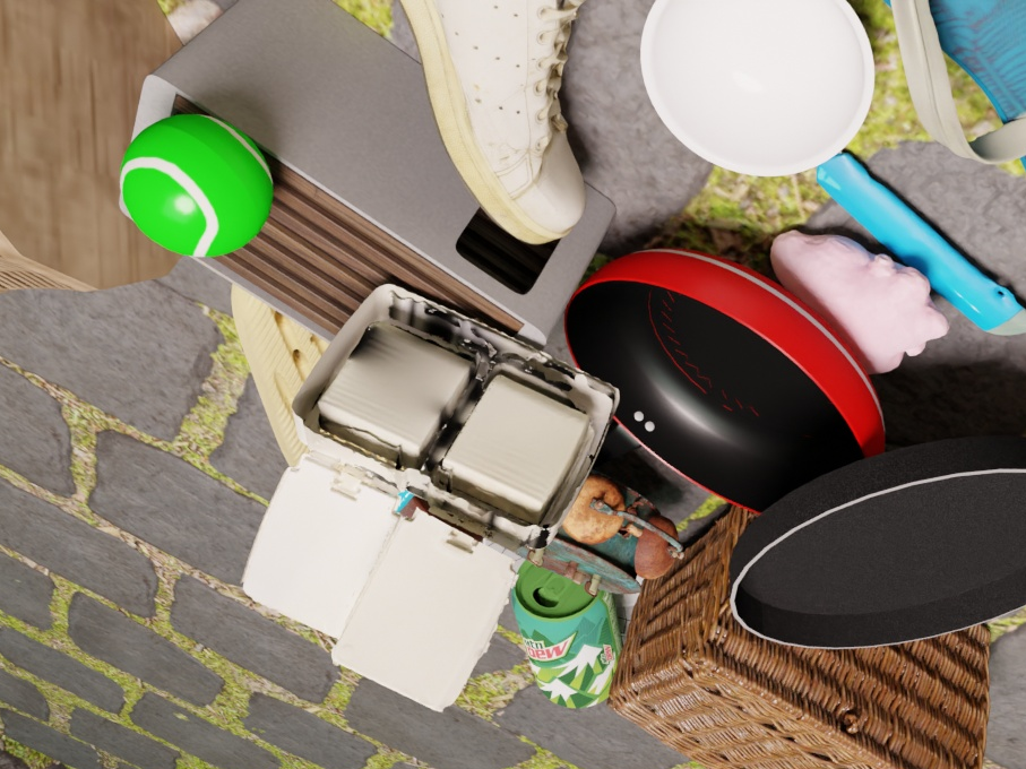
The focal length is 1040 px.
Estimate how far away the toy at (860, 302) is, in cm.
57.9
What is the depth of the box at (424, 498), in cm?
51.8
